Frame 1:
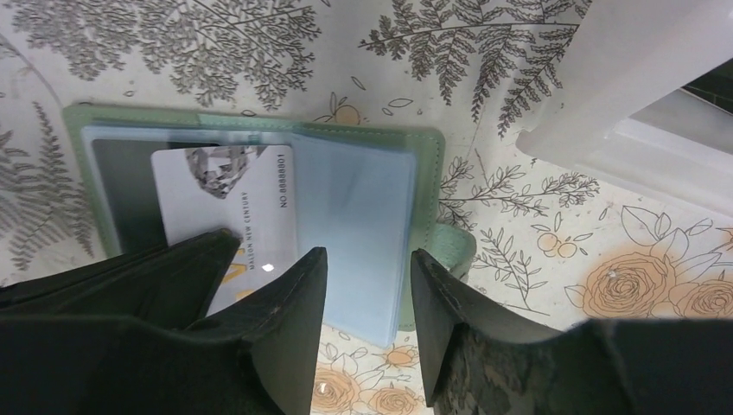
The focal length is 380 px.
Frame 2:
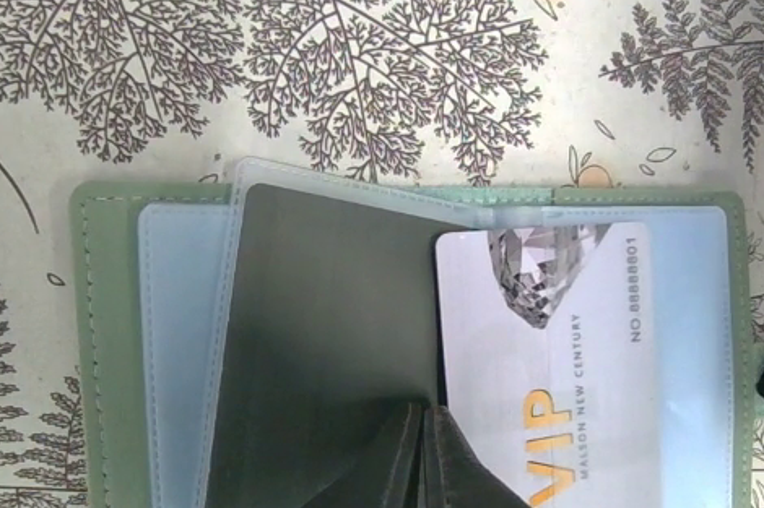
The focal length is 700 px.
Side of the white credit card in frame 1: left.
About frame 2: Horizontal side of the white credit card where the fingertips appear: left
